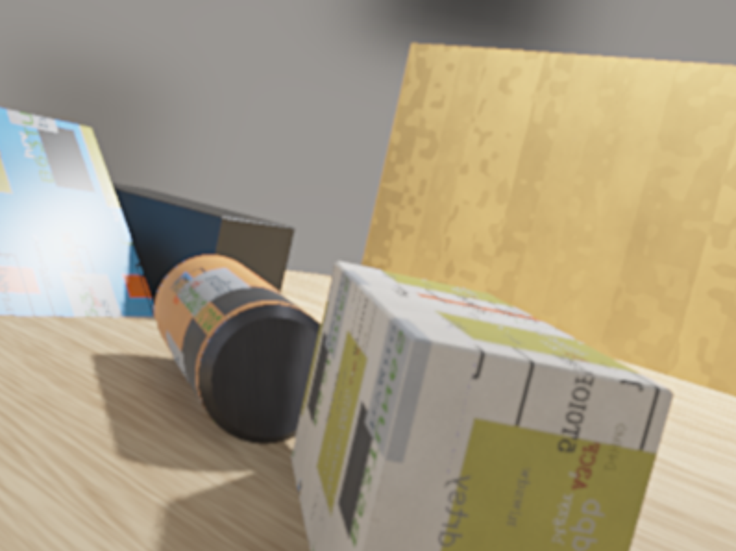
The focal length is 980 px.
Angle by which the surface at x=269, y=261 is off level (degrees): 90
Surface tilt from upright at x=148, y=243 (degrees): 0
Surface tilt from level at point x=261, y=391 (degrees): 90
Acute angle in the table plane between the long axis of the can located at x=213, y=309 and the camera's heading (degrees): 21
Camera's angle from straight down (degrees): 85
